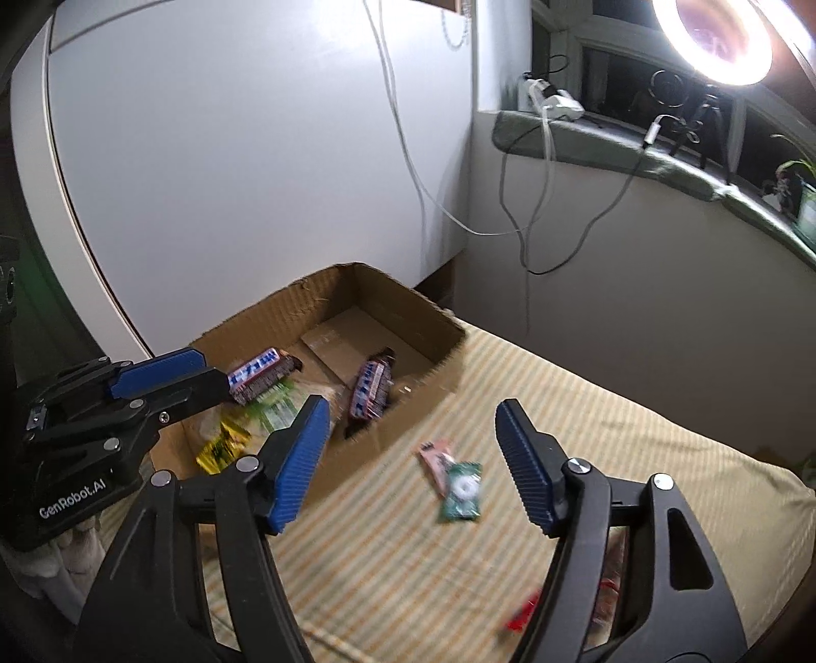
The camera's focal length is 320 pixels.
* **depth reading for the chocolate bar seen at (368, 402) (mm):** 231
